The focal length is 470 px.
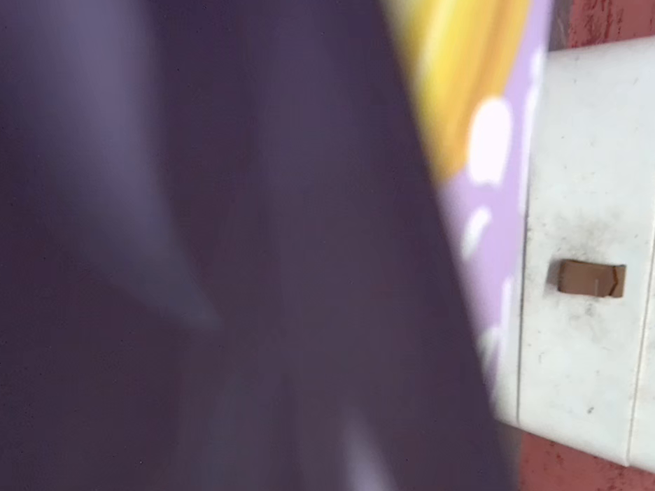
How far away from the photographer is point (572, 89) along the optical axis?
30.3cm

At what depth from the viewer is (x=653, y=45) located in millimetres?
278

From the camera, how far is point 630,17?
22.21 inches

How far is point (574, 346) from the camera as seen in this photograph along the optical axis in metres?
0.32

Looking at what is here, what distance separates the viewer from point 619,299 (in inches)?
11.83

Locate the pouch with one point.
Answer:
[112,245]

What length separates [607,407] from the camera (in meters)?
0.32

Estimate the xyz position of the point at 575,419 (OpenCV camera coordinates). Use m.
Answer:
(0.184, 0.121, 0.334)

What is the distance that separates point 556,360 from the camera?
0.34 m

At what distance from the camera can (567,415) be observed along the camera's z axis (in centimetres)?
33.7

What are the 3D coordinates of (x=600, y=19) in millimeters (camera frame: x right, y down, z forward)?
(330, -251, 586)
